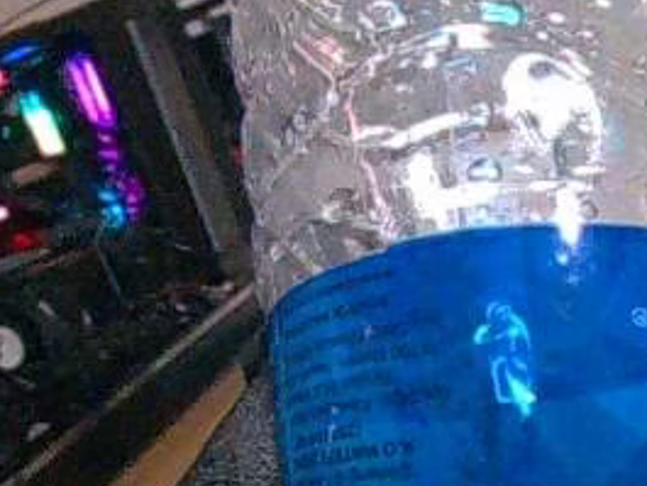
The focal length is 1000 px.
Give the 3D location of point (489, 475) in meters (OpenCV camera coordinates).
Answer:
(0.011, 0.015, 0.062)

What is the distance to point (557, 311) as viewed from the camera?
65 mm

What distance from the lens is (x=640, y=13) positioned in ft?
0.265

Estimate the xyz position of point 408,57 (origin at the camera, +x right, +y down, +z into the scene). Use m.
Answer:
(0.007, -0.014, 0.078)

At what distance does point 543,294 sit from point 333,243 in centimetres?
1.8

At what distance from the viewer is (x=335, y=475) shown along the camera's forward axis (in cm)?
6.8

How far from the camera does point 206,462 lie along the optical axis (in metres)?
0.079

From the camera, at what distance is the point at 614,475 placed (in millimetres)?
62

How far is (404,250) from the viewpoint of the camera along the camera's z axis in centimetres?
6.8

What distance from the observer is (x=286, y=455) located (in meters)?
0.074

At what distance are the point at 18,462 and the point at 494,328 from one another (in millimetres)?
830

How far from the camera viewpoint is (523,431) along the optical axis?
0.205 ft

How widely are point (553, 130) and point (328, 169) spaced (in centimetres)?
1.8

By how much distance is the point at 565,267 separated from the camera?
0.065 metres

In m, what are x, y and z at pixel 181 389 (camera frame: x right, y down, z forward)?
(-0.140, 0.150, 1.012)
